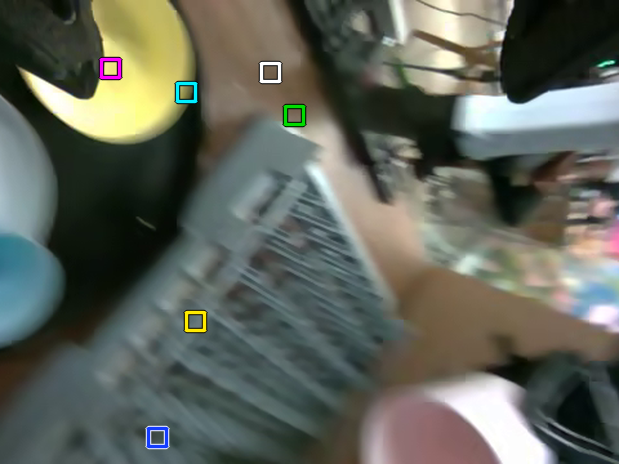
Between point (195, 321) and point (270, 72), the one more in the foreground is point (195, 321).
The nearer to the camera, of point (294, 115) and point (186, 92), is point (186, 92).
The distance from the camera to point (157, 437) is 0.48 m.
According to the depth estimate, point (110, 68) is 0.34 m from the camera.
